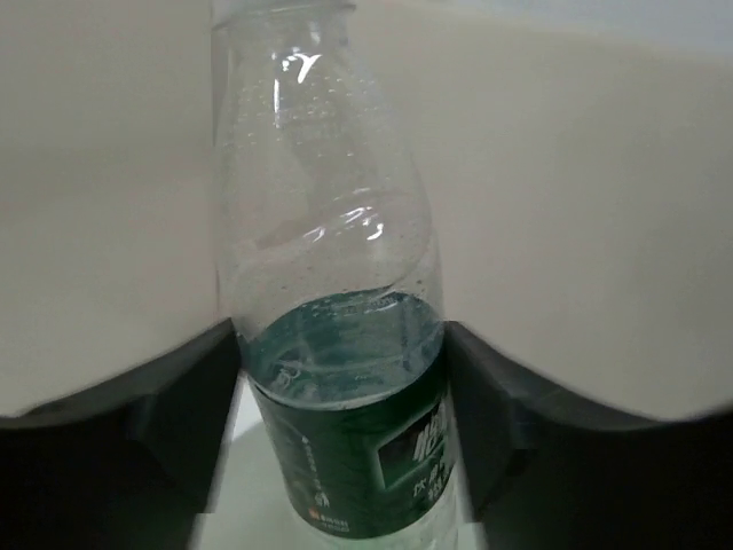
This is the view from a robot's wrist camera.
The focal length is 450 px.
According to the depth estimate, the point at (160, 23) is 0.45 metres from the camera.
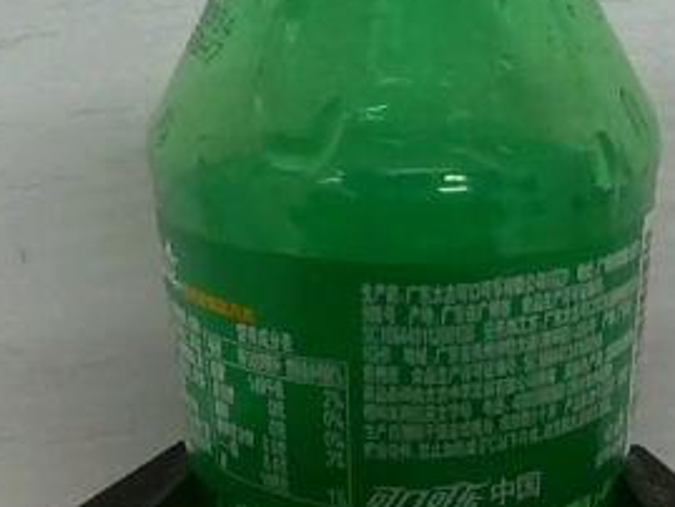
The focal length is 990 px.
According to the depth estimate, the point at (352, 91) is 0.10 metres from the camera.
